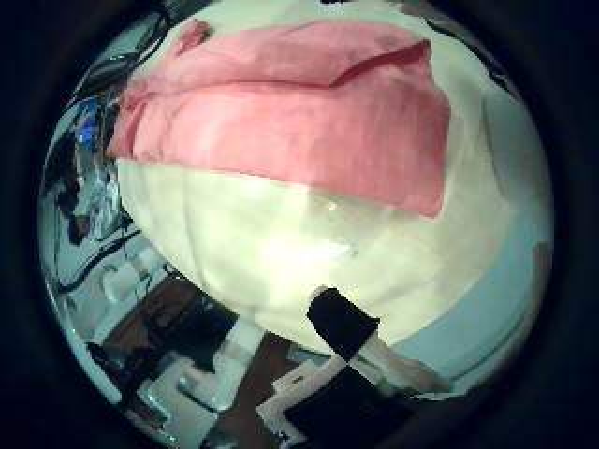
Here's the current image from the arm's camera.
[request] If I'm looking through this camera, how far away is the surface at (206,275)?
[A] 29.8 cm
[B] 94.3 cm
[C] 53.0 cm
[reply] A
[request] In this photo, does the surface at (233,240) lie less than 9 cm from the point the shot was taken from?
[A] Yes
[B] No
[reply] B
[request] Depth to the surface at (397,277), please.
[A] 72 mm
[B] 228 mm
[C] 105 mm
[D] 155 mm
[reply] D
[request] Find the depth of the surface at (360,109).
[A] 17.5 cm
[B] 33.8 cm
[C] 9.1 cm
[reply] C
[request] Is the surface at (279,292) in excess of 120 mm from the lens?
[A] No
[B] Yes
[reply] B
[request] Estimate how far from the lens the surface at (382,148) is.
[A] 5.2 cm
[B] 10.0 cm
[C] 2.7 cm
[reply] B
